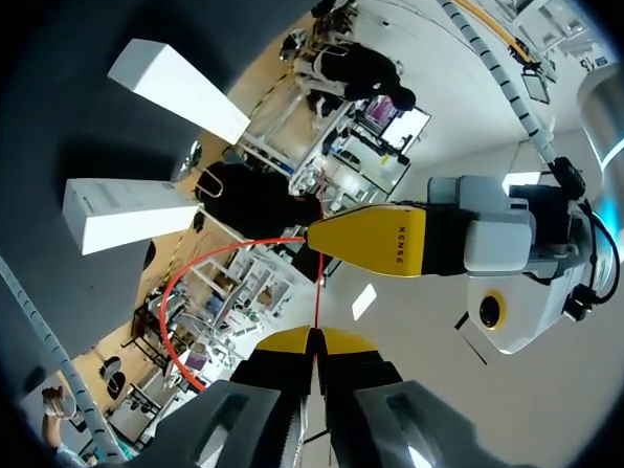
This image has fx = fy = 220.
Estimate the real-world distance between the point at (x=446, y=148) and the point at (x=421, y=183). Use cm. 128 cm
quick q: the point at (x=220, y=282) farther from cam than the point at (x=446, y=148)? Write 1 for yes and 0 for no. 1
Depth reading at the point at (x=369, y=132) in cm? 282 cm
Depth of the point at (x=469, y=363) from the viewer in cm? 114 cm
